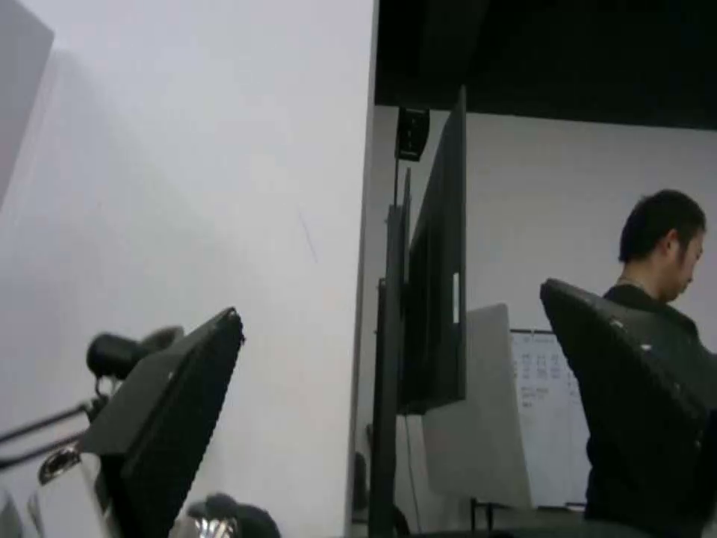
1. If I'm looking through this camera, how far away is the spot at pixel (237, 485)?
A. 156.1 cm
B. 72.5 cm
B
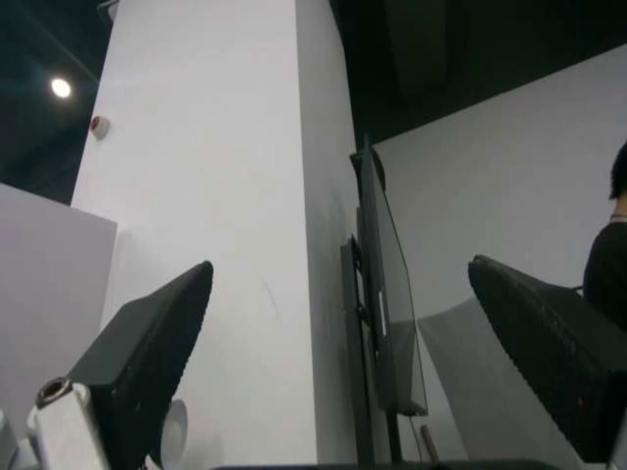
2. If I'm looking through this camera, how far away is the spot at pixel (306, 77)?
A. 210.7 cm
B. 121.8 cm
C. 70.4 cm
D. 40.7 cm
B
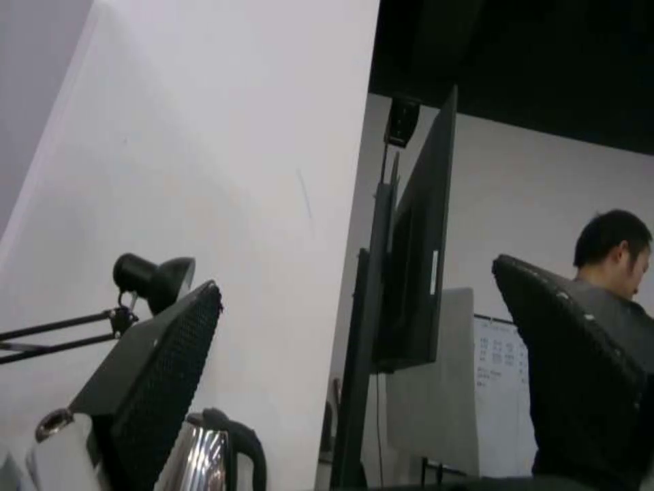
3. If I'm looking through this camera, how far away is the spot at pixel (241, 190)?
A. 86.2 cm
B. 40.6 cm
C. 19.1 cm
A
